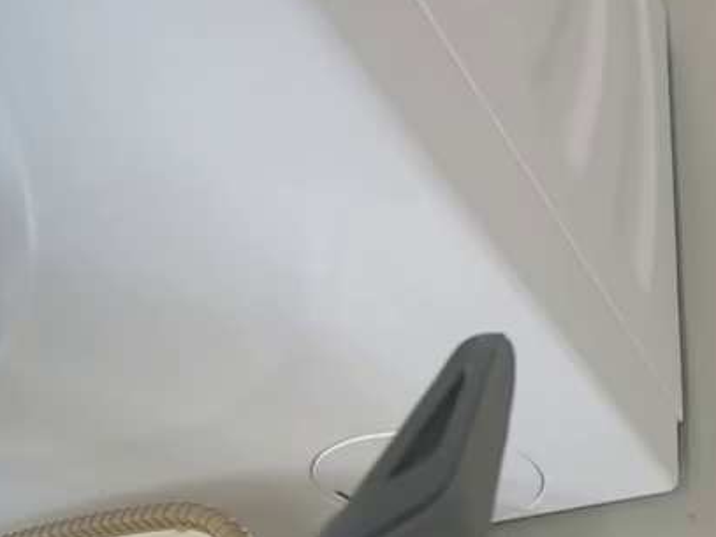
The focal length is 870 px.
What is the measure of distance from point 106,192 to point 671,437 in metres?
0.240

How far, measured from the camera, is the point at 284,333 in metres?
0.310

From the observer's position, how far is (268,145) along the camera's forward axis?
0.785 ft

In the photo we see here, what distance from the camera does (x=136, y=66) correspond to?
22.8cm

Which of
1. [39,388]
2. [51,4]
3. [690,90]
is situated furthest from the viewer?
[690,90]

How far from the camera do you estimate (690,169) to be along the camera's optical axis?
480 millimetres

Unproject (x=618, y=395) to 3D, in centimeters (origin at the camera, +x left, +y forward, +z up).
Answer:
(-9.5, 31.9, -4.9)

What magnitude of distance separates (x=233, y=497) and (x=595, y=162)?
22.2 centimetres

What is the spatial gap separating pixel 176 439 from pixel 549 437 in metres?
0.148

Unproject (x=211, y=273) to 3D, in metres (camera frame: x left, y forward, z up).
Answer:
(0.041, 0.290, -0.001)

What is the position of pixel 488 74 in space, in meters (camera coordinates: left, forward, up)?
(-0.039, 0.274, 0.061)

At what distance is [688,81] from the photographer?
51.9cm

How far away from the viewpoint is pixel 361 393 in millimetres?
336

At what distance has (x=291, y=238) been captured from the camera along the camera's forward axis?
0.878 feet

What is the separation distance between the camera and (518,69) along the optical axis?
29.7 centimetres

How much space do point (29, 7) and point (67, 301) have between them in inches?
4.60

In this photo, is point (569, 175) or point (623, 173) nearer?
point (569, 175)

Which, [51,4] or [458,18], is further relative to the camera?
[458,18]

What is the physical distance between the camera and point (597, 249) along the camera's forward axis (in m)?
0.332

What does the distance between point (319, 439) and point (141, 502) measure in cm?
11.6

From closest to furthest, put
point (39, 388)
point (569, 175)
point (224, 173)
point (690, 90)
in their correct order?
point (224, 173) → point (569, 175) → point (39, 388) → point (690, 90)

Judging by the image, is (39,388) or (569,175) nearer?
(569,175)

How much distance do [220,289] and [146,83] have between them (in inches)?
3.22
